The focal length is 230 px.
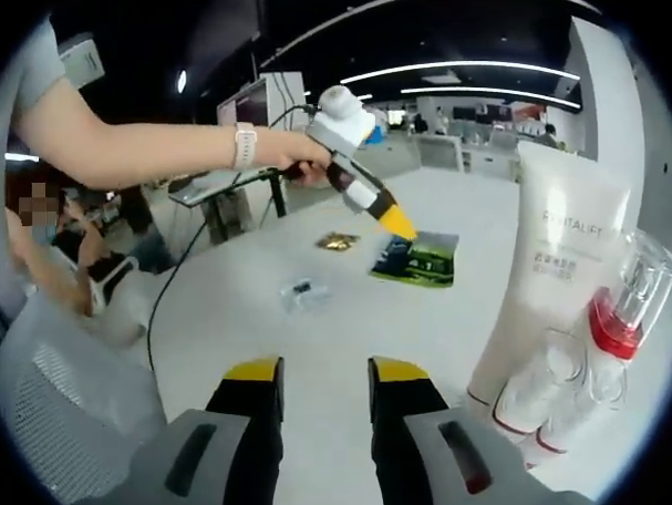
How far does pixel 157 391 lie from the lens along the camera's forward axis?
169mm

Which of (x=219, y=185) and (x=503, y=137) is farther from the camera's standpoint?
(x=503, y=137)

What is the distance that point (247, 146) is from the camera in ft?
0.755

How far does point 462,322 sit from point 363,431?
0.154 m

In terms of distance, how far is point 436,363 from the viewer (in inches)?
7.35

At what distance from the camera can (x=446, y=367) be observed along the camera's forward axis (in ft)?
0.593

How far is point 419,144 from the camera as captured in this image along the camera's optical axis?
184.3 cm

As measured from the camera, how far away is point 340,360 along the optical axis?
0.684ft

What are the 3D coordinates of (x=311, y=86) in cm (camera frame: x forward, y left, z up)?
(417.8, 49.2, 361.1)

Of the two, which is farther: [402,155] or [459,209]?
[402,155]

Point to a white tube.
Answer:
[556,255]

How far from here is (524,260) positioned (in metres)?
0.078

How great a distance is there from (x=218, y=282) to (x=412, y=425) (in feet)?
1.223

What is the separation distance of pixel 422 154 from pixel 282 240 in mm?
1868

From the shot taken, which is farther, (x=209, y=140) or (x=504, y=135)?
(x=504, y=135)

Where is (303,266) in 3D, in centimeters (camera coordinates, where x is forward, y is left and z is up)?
(37.0, 5.1, -2.2)

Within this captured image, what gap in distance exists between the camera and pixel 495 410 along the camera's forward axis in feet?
0.237

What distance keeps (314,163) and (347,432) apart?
283mm
